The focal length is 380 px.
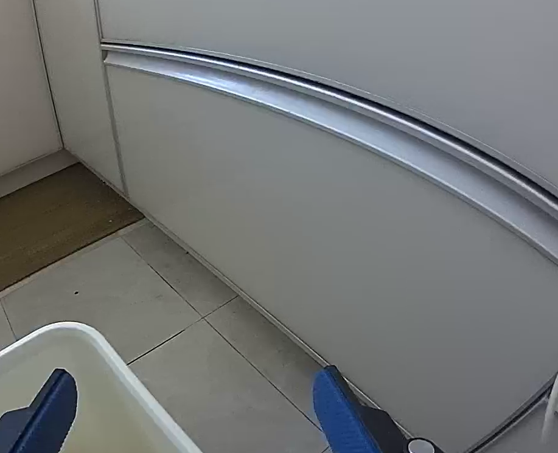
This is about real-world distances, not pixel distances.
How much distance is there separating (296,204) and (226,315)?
0.303 meters

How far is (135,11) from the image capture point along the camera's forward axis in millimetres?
431

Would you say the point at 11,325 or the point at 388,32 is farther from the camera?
the point at 11,325

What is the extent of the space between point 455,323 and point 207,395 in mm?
362

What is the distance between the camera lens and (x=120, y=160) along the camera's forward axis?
66.8 centimetres

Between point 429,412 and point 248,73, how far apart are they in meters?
0.395

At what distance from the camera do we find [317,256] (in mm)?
397

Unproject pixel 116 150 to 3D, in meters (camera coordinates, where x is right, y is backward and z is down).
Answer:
(-0.298, -0.654, -0.151)

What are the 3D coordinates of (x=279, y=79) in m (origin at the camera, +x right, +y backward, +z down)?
(0.005, -0.328, -0.135)

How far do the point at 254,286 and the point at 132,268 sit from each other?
29.9cm

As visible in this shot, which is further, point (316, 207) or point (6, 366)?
point (316, 207)

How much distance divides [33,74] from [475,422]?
109.3 cm

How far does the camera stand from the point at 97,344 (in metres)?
0.249

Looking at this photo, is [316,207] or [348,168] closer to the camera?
[348,168]

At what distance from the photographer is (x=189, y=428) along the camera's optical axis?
447 millimetres

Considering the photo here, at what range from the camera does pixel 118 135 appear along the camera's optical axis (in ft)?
2.045

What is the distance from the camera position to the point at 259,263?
48.1 cm

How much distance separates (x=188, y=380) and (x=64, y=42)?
70.7 centimetres

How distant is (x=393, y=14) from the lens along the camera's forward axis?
0.759 feet

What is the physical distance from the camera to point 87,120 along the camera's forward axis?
70.5cm

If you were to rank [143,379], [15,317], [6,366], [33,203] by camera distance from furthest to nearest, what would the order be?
[33,203]
[15,317]
[143,379]
[6,366]

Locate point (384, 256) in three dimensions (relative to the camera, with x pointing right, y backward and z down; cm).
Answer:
(9.6, -33.1, 2.4)

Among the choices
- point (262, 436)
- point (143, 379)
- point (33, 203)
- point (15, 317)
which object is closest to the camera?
point (262, 436)
